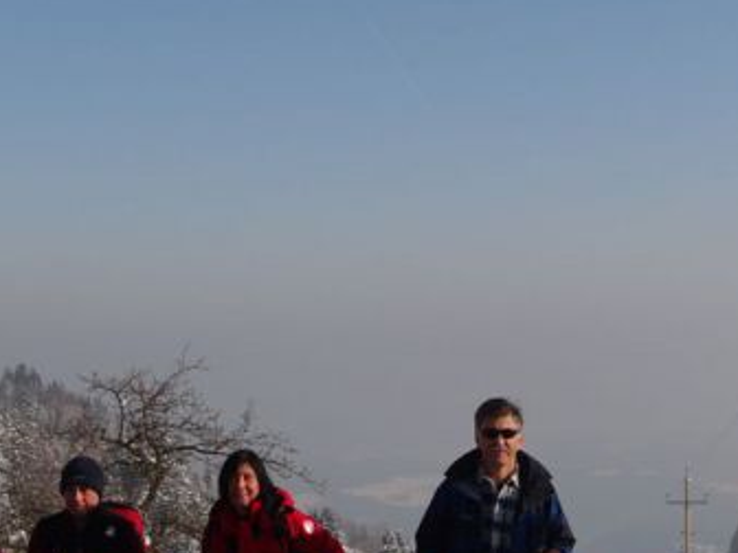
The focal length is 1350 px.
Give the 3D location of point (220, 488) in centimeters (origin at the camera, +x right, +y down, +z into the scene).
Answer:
(-80, 115, 727)

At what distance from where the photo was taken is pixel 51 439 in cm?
2729

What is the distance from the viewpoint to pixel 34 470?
25932 mm

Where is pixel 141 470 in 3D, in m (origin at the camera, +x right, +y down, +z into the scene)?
(-3.94, 3.38, 23.45)

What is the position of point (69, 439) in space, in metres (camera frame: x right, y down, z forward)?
(-5.60, 3.07, 25.35)

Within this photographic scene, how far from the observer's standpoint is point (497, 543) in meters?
7.03

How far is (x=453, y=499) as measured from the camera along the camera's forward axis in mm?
7132

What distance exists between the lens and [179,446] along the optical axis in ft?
76.3

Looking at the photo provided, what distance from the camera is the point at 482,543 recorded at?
7.05 metres

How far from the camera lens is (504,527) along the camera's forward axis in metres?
7.04

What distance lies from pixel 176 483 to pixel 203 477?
51 centimetres

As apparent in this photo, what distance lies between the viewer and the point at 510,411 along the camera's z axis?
7170mm

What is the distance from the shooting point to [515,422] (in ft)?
23.5

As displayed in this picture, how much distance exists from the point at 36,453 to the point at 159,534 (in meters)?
5.39

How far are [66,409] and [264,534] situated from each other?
24942 millimetres
